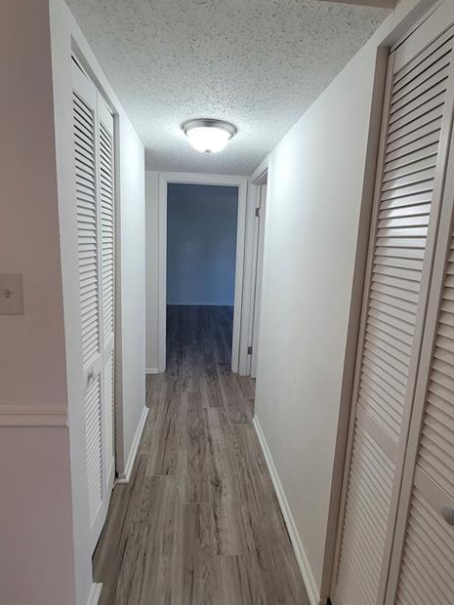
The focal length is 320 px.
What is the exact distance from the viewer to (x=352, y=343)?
114cm

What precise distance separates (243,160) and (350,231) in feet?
5.73

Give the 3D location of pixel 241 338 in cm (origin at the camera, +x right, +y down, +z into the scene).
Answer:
(16, 38, 348)

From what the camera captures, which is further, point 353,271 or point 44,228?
point 353,271

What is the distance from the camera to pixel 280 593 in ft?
4.65

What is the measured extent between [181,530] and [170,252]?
5117 millimetres

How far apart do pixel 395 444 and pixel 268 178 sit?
1974 mm

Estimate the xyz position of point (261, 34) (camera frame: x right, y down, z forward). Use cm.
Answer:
(11, -85, 97)

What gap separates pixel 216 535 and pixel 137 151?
2.29 meters

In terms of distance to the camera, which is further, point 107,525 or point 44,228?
point 107,525

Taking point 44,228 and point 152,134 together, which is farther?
point 152,134

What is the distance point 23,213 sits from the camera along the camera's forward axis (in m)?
0.90

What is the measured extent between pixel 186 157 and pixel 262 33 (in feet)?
5.38

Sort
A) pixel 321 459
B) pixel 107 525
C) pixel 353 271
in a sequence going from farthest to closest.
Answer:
pixel 107 525
pixel 321 459
pixel 353 271

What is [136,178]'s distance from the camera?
2065 mm

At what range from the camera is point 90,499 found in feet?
4.53

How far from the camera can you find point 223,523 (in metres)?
1.75

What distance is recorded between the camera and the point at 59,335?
3.19 ft

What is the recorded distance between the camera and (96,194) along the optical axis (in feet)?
4.27

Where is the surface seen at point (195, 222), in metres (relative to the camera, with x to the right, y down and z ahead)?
(-0.62, -1.57, 6.14)

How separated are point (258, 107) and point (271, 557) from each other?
85.4 inches

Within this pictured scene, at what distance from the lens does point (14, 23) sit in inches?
31.6

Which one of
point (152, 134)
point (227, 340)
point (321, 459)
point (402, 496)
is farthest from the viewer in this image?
point (227, 340)
